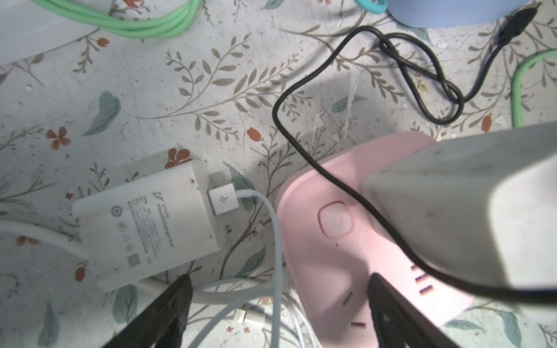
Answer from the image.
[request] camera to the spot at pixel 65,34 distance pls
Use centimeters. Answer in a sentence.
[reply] The spot at pixel 65,34 lies at roughly 10.4 centimeters from the camera.
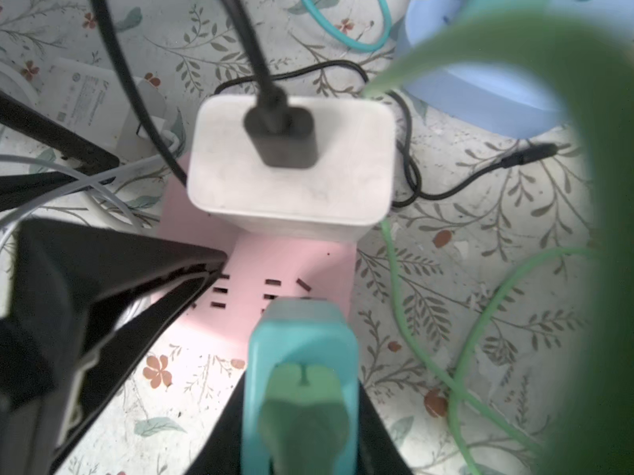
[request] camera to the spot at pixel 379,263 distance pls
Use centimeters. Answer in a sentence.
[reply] The spot at pixel 379,263 lies at roughly 15.1 centimeters from the camera.
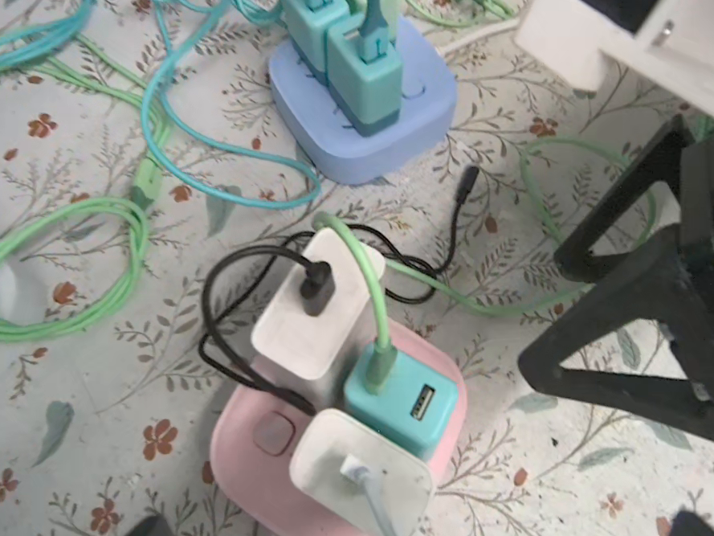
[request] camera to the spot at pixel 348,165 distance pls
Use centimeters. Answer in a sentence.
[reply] The spot at pixel 348,165 lies at roughly 31.1 centimeters from the camera.
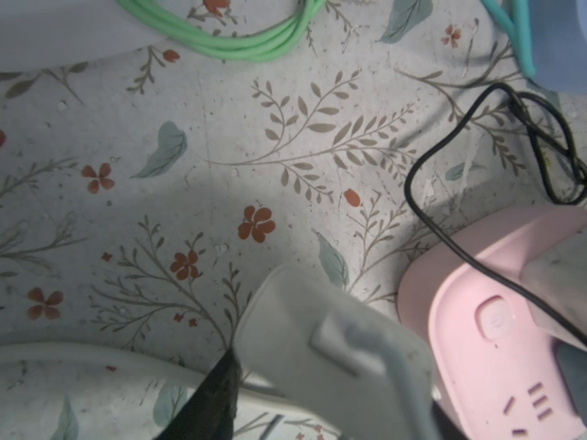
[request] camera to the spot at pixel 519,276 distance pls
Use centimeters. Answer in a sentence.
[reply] The spot at pixel 519,276 lies at roughly 9.7 centimeters from the camera.
